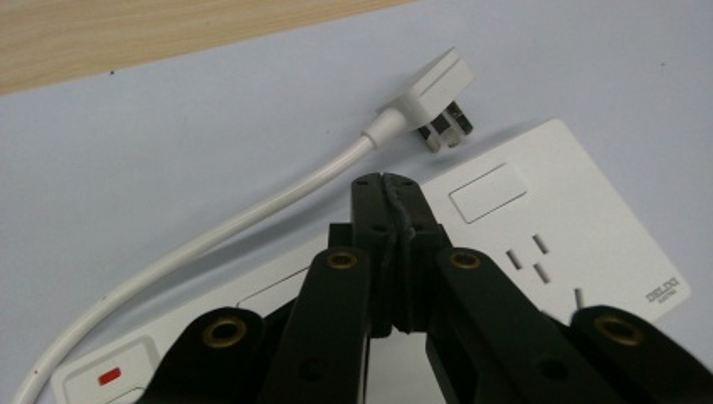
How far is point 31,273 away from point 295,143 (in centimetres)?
12.2

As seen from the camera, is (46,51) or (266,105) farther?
(46,51)

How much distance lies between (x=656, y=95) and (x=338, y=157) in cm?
17.6

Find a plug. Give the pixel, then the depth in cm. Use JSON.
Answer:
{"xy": [429, 96], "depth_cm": 14.6}

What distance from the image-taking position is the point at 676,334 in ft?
0.499

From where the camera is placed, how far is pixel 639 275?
13.6 cm

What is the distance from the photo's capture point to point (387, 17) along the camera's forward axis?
0.201m

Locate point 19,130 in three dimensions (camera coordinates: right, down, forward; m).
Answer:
(-0.157, -0.033, 0.169)

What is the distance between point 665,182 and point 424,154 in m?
0.118

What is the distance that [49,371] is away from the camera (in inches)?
5.30

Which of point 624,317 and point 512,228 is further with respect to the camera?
point 512,228

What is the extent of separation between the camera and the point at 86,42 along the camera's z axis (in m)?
0.209

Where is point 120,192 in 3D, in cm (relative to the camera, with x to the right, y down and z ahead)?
(-10.5, -0.4, 16.2)

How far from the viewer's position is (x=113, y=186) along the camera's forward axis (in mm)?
162

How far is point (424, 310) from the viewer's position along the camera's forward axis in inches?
3.16

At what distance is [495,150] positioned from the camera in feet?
0.491

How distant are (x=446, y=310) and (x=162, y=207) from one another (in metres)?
0.138

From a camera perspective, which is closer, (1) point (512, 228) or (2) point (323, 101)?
(1) point (512, 228)
